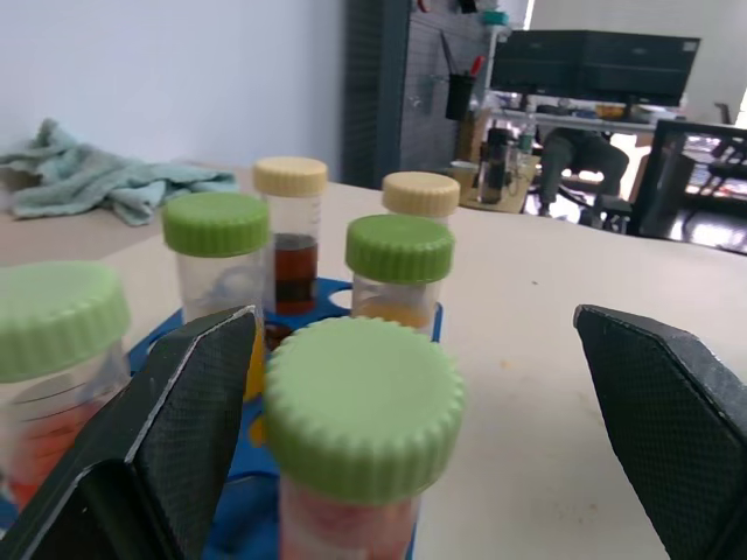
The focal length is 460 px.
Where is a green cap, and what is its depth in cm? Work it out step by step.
Position in the image: (364, 397)
Edge pixels: (265, 402), (461, 419)
Apparent span = sqrt((461 - 265)^2 + (419 - 402)^2) = 197 px
True span: about 3.1 cm
Distance = focal length * true span / apparent span = 460 * 3.1 / 197 = 7.2 cm
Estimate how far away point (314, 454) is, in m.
0.065
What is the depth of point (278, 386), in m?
0.071
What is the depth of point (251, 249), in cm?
14.6
